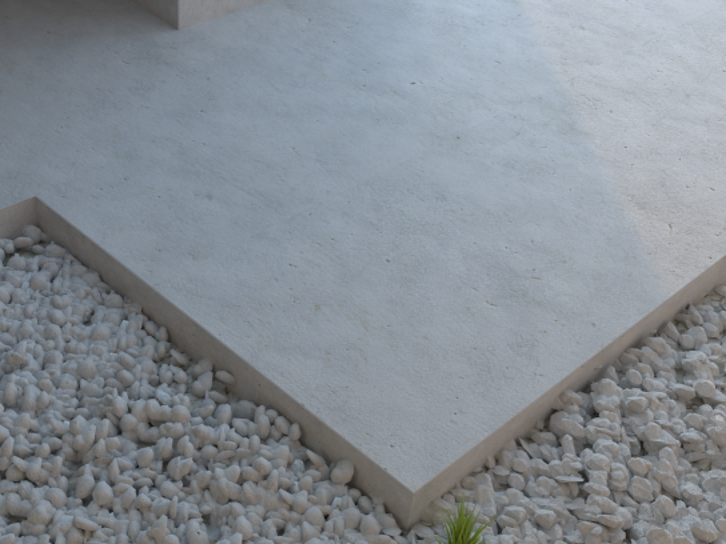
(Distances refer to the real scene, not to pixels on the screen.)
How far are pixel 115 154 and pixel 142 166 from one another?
81 mm

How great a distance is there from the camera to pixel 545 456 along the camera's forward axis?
7.86 ft

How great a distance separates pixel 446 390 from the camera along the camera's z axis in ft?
7.89

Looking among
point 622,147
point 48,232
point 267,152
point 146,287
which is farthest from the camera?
point 622,147

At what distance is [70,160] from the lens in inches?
114

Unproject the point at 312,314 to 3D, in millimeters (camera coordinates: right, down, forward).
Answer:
(-107, 91, 2547)

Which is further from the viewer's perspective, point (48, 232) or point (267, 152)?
point (267, 152)

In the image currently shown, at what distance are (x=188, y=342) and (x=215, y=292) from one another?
121 mm

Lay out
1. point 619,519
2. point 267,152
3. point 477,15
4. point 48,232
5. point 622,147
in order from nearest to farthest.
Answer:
point 619,519
point 48,232
point 267,152
point 622,147
point 477,15

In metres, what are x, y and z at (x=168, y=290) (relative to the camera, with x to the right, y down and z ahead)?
(-0.42, 0.04, 2.56)

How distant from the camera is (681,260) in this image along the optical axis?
2.84 metres

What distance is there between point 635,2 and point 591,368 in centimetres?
186

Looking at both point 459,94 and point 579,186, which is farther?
point 459,94

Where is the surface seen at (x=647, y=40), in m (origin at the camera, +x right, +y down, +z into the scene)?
(0.92, -0.74, 3.76)

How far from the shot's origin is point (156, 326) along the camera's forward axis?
103 inches

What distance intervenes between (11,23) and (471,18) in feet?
4.54

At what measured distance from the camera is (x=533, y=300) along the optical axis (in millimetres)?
2660

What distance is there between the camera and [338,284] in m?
2.63

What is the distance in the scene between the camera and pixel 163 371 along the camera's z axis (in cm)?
249

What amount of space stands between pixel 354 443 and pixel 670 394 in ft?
2.55

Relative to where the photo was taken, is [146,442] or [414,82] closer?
[146,442]

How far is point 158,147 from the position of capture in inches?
118

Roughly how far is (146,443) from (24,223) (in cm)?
72
